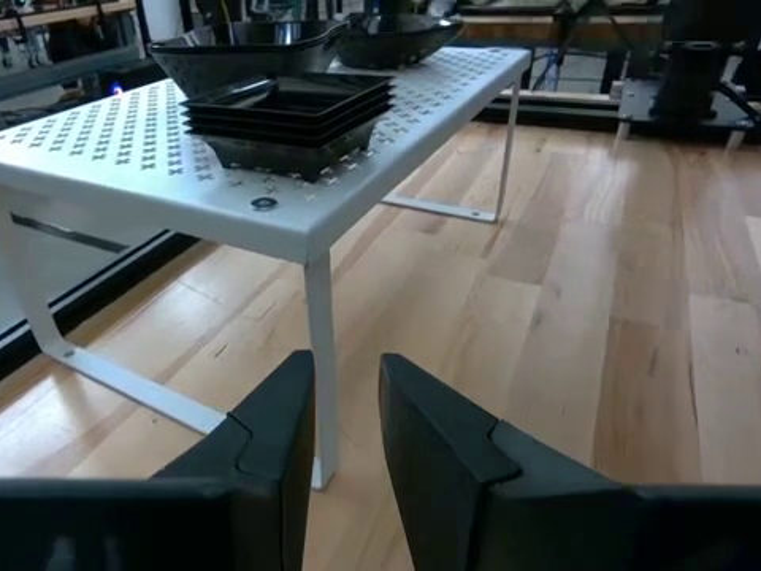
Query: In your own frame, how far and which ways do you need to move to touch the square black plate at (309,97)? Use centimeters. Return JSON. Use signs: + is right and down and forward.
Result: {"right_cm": -1.0, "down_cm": -5.8, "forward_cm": 15.2}
